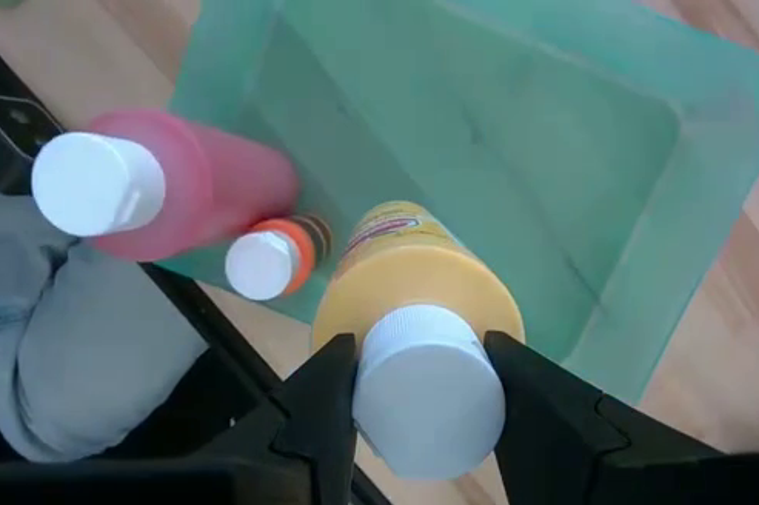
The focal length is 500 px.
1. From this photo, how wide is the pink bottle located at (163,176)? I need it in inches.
1.9
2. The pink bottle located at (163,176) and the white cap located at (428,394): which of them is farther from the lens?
pink bottle
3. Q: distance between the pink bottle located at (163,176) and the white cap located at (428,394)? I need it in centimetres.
10.8
